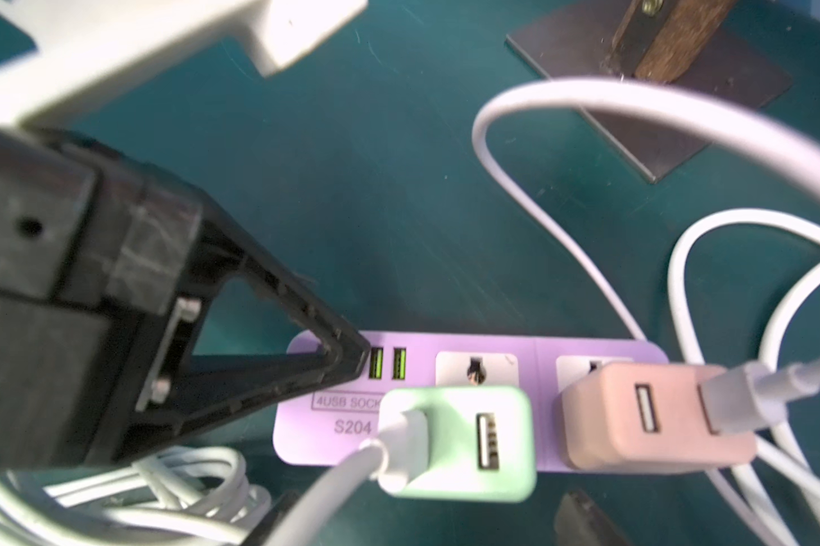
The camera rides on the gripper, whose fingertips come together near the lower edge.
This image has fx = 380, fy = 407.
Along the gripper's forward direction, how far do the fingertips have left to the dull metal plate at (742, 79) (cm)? 24.5 cm
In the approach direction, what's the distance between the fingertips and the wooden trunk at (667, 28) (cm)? 20.3 cm
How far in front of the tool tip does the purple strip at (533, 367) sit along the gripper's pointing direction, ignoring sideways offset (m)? 0.068 m
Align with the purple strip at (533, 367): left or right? Right
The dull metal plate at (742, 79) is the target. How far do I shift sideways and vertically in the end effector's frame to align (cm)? Right by 21.8 cm; up by 10.0 cm
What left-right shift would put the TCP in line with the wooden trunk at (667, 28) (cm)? Right by 13.6 cm
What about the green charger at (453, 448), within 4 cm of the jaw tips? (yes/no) Yes
